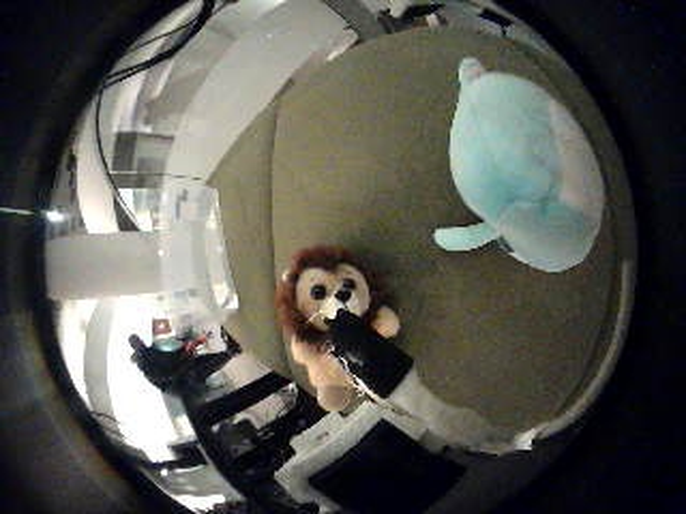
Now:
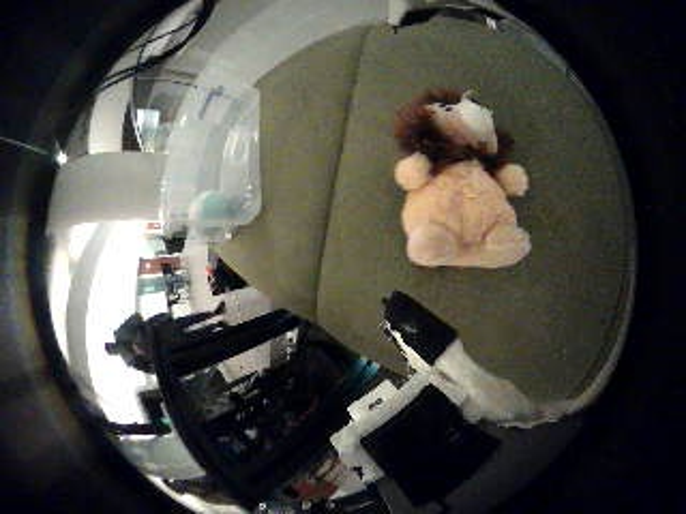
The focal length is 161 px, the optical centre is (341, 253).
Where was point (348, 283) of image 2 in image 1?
hidden
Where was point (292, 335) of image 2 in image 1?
[293, 387]
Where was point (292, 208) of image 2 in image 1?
[257, 305]
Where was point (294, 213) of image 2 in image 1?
[259, 308]
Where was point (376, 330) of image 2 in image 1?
hidden
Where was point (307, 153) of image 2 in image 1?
[254, 263]
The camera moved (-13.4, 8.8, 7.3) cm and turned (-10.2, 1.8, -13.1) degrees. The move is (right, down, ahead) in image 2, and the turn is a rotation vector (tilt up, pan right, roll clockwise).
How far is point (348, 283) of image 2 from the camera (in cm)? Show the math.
Match in image 1: hidden, so can't triangulate
Depth ≈ 22.2 cm
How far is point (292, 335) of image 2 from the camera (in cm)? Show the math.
Match in image 1: (293, 387)
Lens distortion: too large to triangulate
Depth ≈ 43.4 cm
